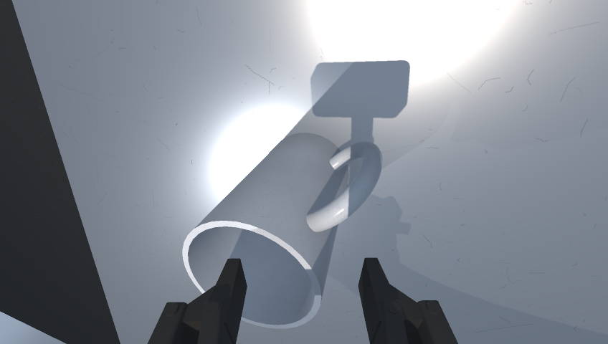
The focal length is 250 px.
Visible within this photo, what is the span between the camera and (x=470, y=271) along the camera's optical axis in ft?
0.70

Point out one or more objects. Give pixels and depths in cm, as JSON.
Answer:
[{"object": "mug", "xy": [285, 221], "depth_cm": 10.4}]

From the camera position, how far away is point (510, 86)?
0.15 meters

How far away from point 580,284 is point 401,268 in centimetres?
13.1

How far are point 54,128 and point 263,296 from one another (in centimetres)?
30.6

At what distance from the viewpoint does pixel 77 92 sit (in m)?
0.24

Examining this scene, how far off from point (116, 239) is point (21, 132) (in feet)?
6.70

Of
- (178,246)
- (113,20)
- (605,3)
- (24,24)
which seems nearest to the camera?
(605,3)

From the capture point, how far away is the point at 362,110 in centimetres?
17.6

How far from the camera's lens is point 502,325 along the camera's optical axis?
0.23 metres

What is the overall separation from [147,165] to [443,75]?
0.28 metres

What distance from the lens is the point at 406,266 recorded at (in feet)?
0.76

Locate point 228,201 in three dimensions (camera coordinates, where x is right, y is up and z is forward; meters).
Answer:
(-0.036, -0.014, 0.117)

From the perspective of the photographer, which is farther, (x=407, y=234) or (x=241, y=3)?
(x=407, y=234)

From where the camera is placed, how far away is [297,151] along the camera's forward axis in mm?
162

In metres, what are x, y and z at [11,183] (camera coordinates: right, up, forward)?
(-2.268, -0.086, 1.905)

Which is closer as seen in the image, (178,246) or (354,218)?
(354,218)

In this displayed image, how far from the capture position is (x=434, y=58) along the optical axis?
0.15 metres
